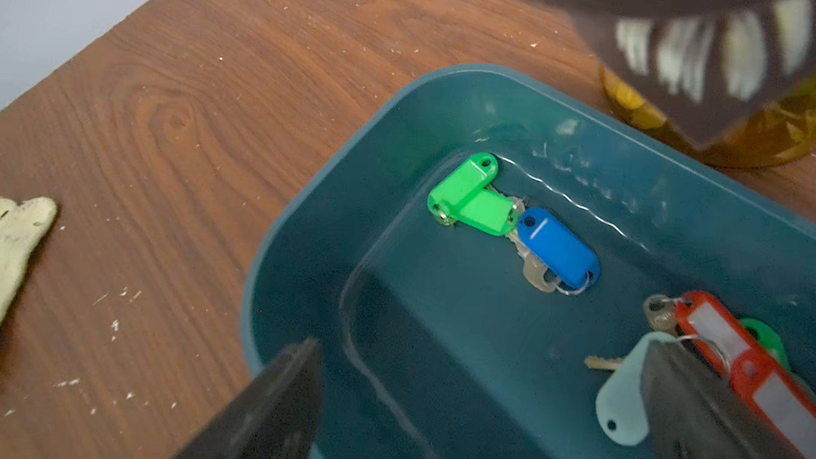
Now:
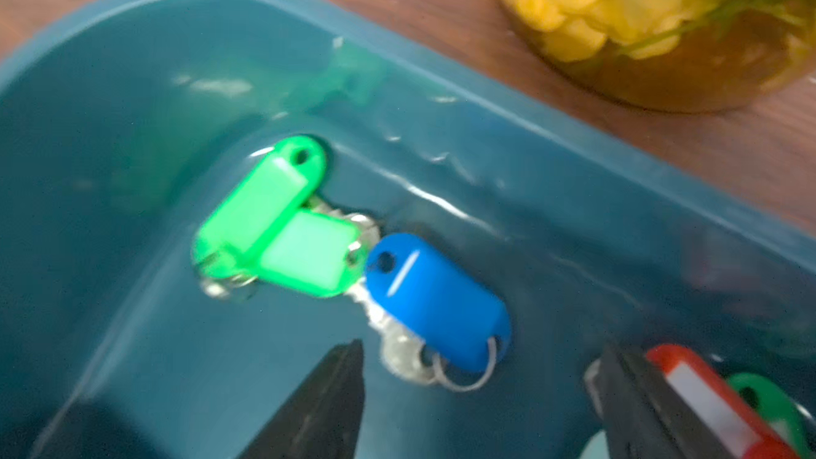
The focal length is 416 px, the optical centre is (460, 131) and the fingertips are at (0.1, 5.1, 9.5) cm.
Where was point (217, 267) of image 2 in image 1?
[439, 211]
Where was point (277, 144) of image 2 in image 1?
[473, 155]
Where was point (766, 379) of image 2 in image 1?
[766, 325]
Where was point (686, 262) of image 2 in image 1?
[716, 238]
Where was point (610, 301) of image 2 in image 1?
[664, 265]
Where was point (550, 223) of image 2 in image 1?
[630, 212]
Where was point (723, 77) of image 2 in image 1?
[749, 147]
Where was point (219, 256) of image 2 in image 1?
[440, 205]
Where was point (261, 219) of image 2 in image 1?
[462, 191]
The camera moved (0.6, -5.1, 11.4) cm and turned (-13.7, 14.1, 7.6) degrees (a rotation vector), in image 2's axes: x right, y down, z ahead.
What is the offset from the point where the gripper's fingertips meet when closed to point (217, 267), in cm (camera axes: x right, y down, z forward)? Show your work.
Match in image 1: (439, 211)
Lens distortion: small
Without the rotation = (439, 211) rotated by (13.7, -14.1, -7.6) degrees = (339, 121)
Disparity in y = 121 − 267 = -146 px
Pixels from centre = 121 − 131 = -10 px
Depth = (focal length × move down − pixels from centre × move ahead) / disparity = (416 × (-5.1) − (-10) × 11.4) / (-146) = (-2121.6 − (-114)) / (-146) = -2007.6 / (-146) = 13.8 cm
Right of the camera ≈ -8.1 cm
Down from the camera ≈ 4.2 cm
Offset = (right, down, depth) − fingertips = (-8.1, 4.2, 13.8) − (0.1, 5.1, 9.5) = (-8.2, -0.9, 4.3) cm
If I closed now, would that point be between the fingertips? no
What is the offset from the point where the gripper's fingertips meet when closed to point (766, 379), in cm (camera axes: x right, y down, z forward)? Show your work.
Match in image 1: (766, 325)
Lens distortion: small
Without the rotation = (766, 325) rotated by (13.7, -14.1, -7.6) degrees = (629, 170)
Disparity in y = 170 − 379 = -209 px
Pixels from centre = 170 − 131 = 39 px
Depth = (focal length × move down − pixels from centre × move ahead) / disparity = (416 × (-5.1) − 39 × 11.4) / (-209) = (-2121.6 − 444.6) / (-209) = -2566.2 / (-209) = 12.3 cm
Right of the camera ≈ 9.1 cm
Down from the camera ≈ 6.9 cm
Offset = (right, down, depth) − fingertips = (9.1, 6.9, 12.3) − (0.1, 5.1, 9.5) = (9.0, 1.8, 2.8) cm
If I closed now, would that point be between the fingertips? no
